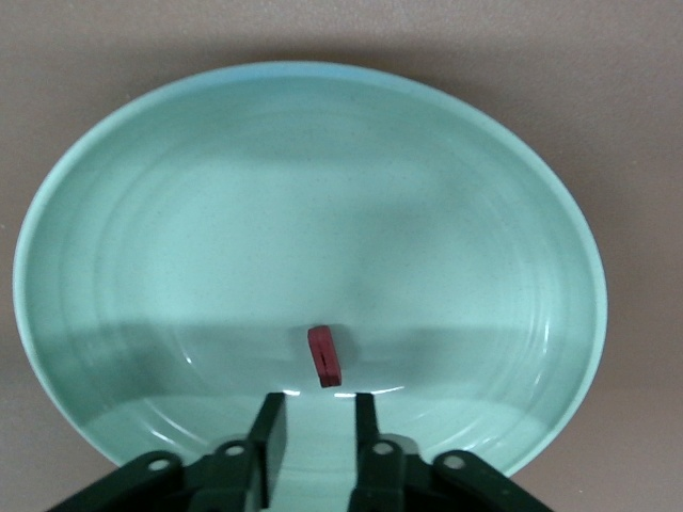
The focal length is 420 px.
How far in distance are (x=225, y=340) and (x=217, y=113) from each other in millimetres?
90

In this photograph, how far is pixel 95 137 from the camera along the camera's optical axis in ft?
0.346

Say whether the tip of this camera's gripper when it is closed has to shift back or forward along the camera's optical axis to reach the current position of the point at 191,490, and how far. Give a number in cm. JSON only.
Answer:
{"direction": "back", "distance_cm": 5.8}

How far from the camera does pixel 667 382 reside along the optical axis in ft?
0.593

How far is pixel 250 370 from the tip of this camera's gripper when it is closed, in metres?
0.034

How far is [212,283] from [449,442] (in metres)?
0.122

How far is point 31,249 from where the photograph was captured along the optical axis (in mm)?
123

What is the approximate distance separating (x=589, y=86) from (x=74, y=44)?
15.3 centimetres

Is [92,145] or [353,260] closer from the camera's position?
[92,145]

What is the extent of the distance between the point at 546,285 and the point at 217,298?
11.8 centimetres

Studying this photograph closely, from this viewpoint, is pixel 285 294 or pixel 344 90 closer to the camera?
pixel 344 90

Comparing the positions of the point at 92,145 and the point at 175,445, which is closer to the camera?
the point at 92,145

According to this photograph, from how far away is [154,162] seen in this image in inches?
4.82

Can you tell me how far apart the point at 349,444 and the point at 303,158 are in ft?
0.436

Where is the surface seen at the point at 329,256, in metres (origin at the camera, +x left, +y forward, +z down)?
(0.005, 0.146, -0.001)

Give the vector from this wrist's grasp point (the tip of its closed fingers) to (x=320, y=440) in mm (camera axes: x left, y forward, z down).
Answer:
(1, 26, 21)

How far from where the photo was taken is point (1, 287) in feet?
0.526

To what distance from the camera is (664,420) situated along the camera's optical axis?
192 mm

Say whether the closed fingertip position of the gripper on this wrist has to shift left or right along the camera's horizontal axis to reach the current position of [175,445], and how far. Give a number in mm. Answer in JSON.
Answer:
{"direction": "left", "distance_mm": 64}

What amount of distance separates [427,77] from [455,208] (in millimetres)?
41

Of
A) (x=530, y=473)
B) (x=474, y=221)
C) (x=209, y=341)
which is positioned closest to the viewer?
(x=474, y=221)

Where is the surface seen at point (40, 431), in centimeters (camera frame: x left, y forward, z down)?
(14.9, 20.1, 8.4)

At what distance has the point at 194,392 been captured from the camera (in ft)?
0.580

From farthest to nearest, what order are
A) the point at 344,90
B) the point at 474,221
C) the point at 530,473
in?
the point at 530,473 > the point at 474,221 > the point at 344,90

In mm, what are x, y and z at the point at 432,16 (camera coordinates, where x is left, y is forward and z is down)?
(-25, 115, -69)

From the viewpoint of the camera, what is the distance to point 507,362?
16.2cm

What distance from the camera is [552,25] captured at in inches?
4.56
